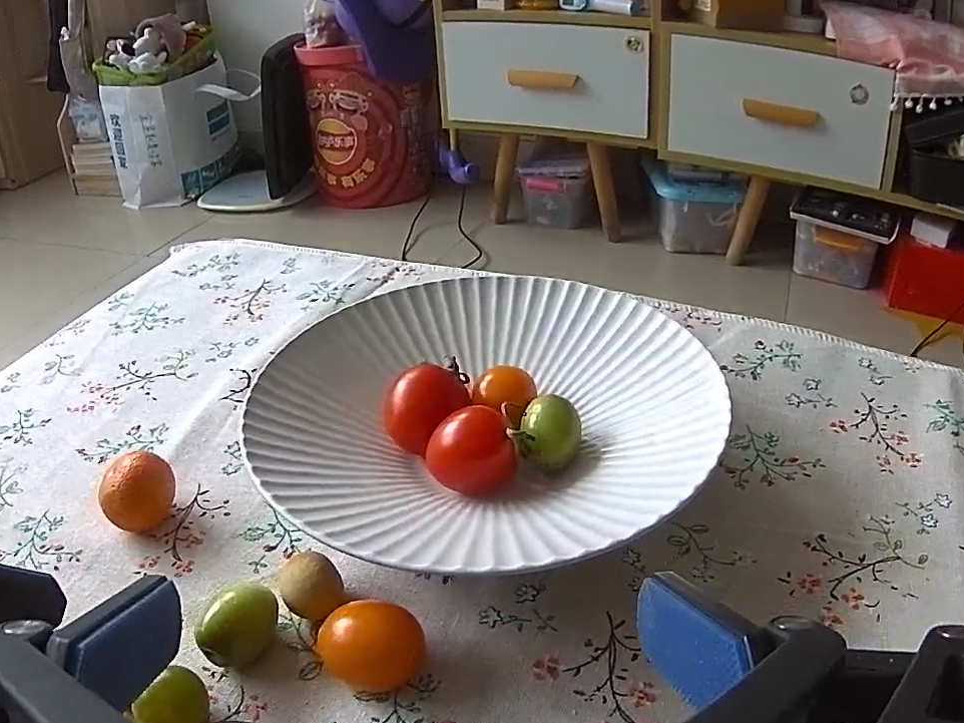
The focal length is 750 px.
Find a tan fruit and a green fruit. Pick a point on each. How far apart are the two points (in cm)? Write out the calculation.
Tan fruit: pixel (306, 585), depth: about 26.7 cm
Green fruit: pixel (233, 635), depth: about 24.9 cm
Gap across the image: about 2.8 cm
Depth gap = 26.7 - 24.9 = 1.8 cm
Straight-line distance = sqrt(gap across the image^2 + depth gap^2) = sqrt(2.8^2 + 1.8^2) = 3.3 cm
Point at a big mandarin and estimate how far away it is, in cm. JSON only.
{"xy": [139, 480], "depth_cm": 31.1}
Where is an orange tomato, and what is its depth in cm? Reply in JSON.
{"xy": [367, 644], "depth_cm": 23.7}
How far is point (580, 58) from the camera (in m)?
1.07
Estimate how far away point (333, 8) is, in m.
1.32
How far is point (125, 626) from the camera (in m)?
0.11
